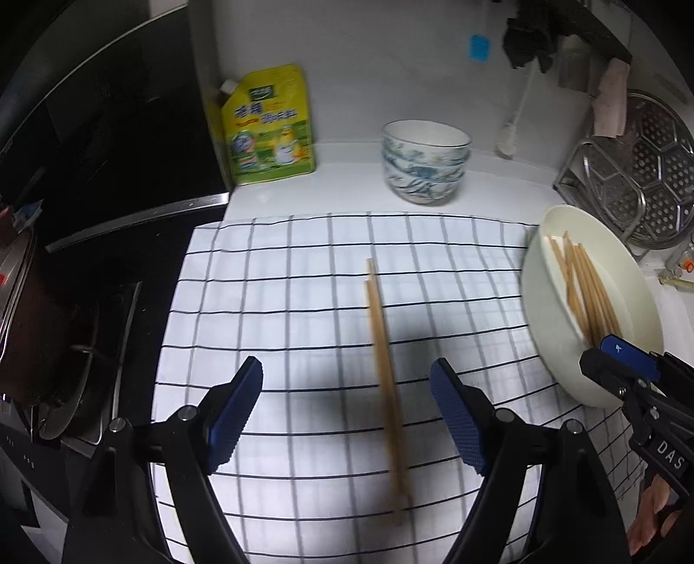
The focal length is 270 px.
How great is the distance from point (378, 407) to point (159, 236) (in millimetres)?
366

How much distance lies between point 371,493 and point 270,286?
0.22 m

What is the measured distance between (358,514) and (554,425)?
8.71 inches

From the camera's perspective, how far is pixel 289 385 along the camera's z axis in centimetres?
21.9

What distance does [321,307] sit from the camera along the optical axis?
0.856ft

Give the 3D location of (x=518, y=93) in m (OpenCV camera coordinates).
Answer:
(0.293, -0.337, 0.285)

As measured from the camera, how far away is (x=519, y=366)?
9.13 inches

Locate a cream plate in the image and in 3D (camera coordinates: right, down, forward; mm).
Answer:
(538,304), at (202, 14, 226)

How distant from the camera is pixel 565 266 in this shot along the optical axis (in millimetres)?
276

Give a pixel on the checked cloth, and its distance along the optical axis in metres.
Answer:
(282, 304), 0.260 metres

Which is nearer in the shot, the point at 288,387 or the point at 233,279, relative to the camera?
the point at 288,387

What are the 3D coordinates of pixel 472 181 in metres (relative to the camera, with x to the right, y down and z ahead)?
(0.225, -0.195, 0.407)

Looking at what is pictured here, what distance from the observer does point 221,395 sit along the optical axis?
3.17 inches

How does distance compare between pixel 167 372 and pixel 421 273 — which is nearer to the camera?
pixel 167 372

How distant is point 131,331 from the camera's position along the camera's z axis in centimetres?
23.5

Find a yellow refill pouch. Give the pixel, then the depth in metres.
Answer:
[269, 126], 0.320 metres

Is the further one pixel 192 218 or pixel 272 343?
pixel 192 218

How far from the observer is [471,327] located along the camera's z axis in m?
0.26

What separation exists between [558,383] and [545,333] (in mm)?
75

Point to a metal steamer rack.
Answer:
(642, 174)

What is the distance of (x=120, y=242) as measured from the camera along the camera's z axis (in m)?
0.31

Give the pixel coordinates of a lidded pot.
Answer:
(27,340)
